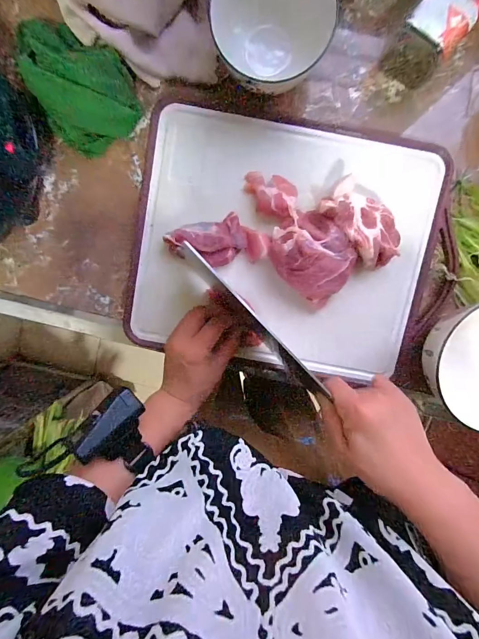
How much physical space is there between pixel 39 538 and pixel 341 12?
1.963 feet

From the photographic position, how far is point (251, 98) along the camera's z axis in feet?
1.232

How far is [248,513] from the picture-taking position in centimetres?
25.0

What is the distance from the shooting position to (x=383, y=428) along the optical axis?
0.857 ft

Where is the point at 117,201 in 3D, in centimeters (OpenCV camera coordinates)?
(-15.2, -14.7, 39.5)

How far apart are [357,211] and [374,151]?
9.4cm

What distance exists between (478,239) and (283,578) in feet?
1.384

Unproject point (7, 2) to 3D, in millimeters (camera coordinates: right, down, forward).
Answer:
(-270, -369, 368)

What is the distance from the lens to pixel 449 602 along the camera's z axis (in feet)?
0.706

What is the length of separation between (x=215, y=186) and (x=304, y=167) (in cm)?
10.8

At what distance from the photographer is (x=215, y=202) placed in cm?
38.6

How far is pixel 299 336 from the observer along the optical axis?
15.99 inches

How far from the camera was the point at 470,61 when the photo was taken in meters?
0.375

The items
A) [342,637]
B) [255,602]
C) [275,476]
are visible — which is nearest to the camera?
[342,637]

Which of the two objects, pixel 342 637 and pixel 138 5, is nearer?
pixel 342 637

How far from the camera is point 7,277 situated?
0.416 meters

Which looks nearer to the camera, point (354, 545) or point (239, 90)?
point (354, 545)

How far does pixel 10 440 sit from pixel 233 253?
0.771 metres

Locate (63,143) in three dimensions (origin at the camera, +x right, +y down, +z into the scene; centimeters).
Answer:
(-21.8, -21.8, 39.2)

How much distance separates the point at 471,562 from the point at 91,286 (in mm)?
468

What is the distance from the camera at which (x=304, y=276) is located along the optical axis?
356 millimetres

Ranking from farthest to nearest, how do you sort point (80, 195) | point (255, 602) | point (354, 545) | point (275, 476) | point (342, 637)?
point (80, 195), point (275, 476), point (354, 545), point (255, 602), point (342, 637)
